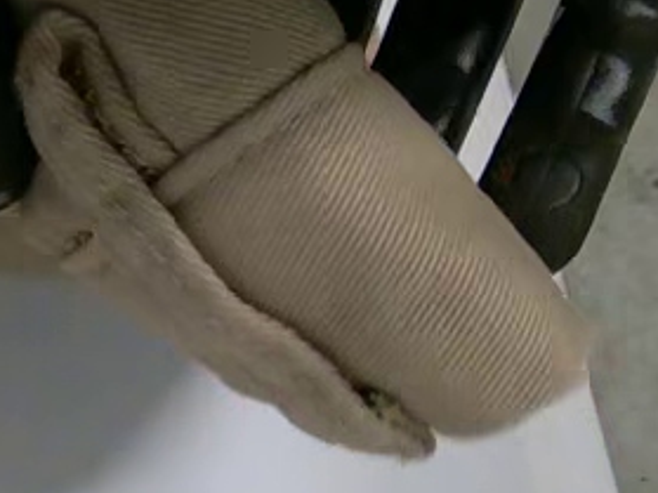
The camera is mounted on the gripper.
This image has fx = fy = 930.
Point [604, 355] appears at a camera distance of 0.65 m.
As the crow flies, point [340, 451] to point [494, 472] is 0.14 m.
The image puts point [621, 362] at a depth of 0.64 m.
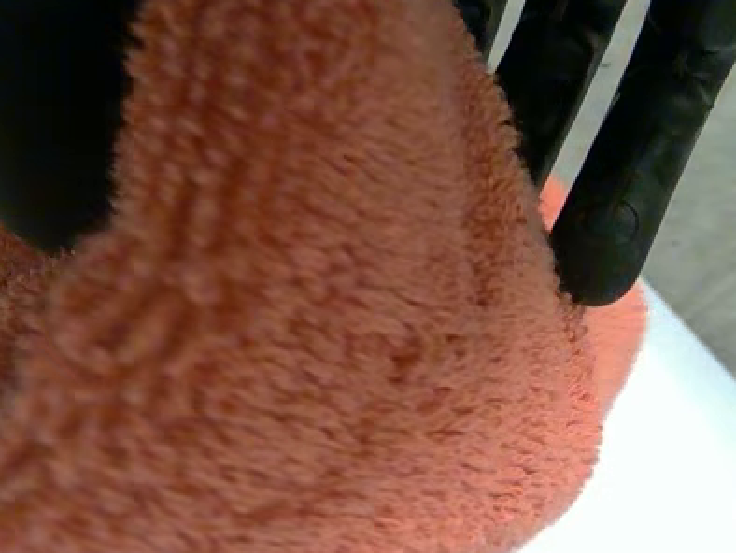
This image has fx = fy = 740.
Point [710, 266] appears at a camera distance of 0.57 m.
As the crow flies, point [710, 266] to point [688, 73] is 0.50 m.
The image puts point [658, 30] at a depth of 0.12 m.
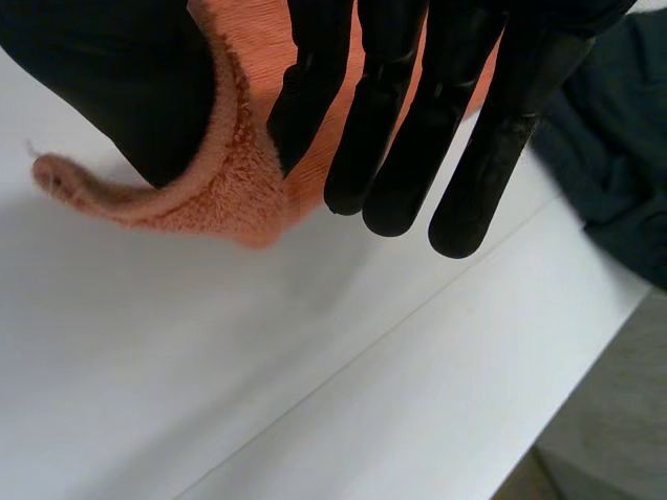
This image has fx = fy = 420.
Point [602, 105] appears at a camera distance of 0.29 m.
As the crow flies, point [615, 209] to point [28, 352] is 0.36 m.
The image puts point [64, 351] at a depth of 0.17 m.
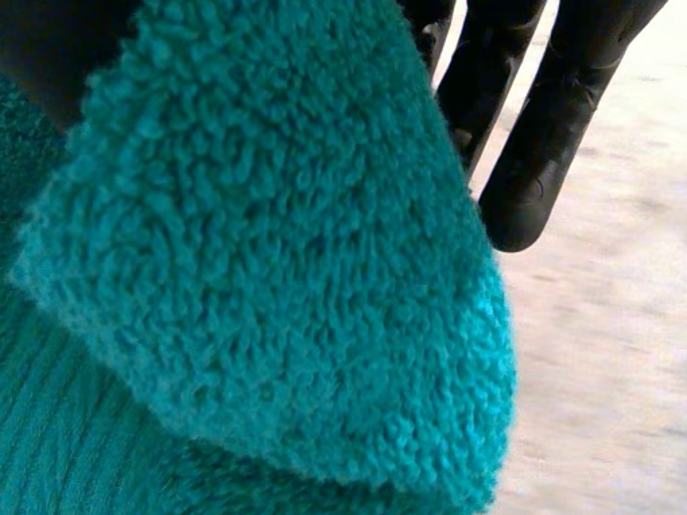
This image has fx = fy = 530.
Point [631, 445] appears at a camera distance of 0.42 m.
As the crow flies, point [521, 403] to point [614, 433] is 0.08 m.
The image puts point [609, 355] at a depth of 0.44 m.
